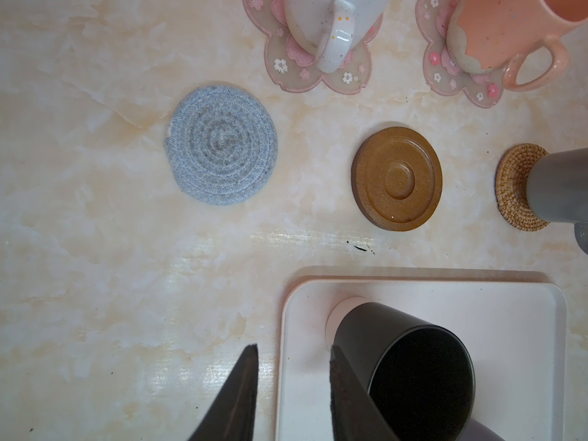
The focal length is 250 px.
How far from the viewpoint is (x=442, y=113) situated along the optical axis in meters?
0.299

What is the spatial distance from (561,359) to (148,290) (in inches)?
20.04

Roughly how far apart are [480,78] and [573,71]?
0.552 ft

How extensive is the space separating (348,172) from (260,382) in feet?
0.733

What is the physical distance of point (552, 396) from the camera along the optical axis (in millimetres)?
332

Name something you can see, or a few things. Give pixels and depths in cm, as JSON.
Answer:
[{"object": "rattan coaster", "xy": [514, 186], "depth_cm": 31.6}, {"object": "woven coaster", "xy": [220, 143], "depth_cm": 23.6}]

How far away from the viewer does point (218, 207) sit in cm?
24.2

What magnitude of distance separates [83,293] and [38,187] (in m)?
0.093

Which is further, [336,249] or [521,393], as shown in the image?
[521,393]

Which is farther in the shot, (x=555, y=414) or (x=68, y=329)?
(x=555, y=414)

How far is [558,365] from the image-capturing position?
12.98 inches

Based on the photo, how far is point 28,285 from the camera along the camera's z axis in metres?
0.208

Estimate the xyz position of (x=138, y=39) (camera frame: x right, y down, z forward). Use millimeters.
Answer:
(-144, -157, 226)

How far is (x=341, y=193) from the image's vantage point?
270 mm

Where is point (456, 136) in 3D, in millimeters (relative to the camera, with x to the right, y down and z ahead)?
(201, -97, 303)

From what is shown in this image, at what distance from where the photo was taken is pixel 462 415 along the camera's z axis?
18.2 centimetres

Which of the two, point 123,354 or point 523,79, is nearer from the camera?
point 123,354

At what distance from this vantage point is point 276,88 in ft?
0.834
